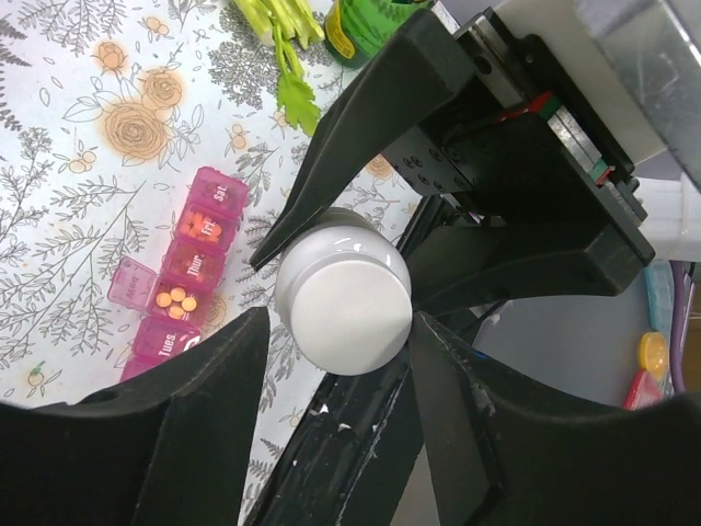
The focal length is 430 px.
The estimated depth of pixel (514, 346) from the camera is 51 centimeters.
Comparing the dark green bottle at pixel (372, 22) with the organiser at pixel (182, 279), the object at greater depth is the dark green bottle.
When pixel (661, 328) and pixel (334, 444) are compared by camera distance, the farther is pixel (661, 328).
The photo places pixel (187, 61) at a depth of 34 centimeters.
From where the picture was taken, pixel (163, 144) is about 32 centimeters away.
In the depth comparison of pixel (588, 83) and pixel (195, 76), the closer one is pixel (588, 83).
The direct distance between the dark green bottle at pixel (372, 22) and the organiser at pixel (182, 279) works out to 26 centimeters.
